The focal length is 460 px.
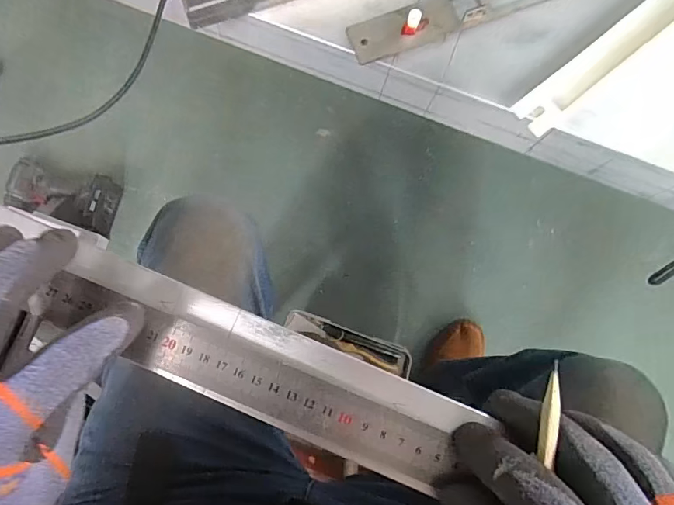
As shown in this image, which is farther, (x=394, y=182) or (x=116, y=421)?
(x=394, y=182)

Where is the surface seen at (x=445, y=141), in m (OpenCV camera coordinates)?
(0.214, -0.223, 1.006)

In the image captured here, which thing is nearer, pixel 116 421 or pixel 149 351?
pixel 149 351

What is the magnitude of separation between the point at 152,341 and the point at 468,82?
1.045 ft

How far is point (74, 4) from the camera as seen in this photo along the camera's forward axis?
0.989m

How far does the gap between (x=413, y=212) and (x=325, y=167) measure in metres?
0.210

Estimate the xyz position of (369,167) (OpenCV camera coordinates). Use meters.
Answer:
(0.061, -0.173, 0.996)

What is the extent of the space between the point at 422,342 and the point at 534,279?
274mm

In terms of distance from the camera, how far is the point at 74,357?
17.6 cm

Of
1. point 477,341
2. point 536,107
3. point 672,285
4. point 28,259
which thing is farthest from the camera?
point 672,285

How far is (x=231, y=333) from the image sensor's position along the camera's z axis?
238 mm

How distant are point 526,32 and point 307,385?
0.345 metres

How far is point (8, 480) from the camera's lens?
0.158 m

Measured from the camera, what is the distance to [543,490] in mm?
195

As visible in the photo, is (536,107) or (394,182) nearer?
(536,107)

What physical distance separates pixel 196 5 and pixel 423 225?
71.1cm

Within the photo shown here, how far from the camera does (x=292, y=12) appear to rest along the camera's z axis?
40.5 centimetres

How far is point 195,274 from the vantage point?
1.491 ft

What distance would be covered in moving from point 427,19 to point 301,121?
2.112ft

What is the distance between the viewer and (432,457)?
23.5 cm

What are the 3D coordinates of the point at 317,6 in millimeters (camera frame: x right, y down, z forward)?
(-19, -203, 403)

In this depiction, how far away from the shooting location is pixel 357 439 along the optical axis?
0.761 ft

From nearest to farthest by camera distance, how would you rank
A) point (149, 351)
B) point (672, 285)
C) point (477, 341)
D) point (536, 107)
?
point (149, 351) → point (536, 107) → point (477, 341) → point (672, 285)
